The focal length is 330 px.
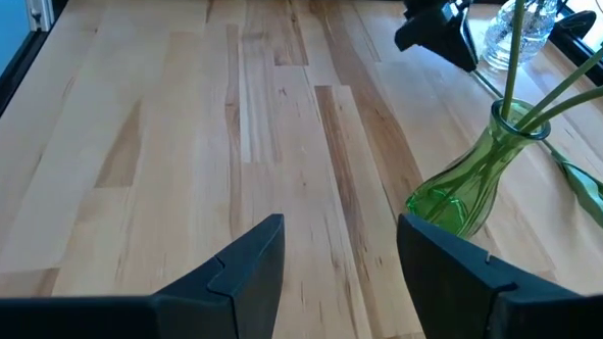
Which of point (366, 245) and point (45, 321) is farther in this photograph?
point (366, 245)

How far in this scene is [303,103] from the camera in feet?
1.241

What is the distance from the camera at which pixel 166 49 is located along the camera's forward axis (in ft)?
1.376

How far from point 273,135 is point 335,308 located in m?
0.179

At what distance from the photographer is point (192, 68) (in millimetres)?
400

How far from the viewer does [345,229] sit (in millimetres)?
285

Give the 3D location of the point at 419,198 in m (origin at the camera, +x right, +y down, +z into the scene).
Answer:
(0.100, 0.025, 0.276)

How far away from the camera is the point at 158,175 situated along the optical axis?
304mm

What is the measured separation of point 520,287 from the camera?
0.059 meters

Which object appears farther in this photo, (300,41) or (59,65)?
(300,41)

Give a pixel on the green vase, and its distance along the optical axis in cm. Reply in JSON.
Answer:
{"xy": [461, 186], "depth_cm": 24.2}

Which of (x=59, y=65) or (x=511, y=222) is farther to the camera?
(x=59, y=65)

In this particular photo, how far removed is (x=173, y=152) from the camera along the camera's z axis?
321 mm

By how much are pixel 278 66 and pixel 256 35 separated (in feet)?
0.249

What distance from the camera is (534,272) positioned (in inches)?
10.76

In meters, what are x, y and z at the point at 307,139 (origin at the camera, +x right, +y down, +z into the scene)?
(0.007, -0.031, 0.345)

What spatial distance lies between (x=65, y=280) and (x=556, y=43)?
0.700 meters

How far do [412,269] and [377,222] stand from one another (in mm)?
205
